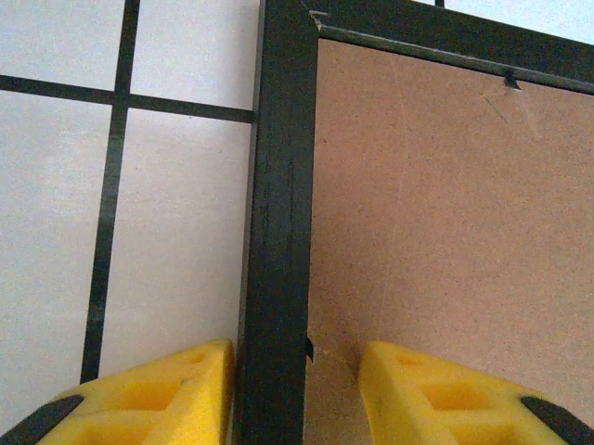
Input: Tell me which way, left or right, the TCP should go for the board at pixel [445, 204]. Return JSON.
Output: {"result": "right"}
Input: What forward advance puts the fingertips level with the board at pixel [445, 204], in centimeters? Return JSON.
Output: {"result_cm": 4.0}
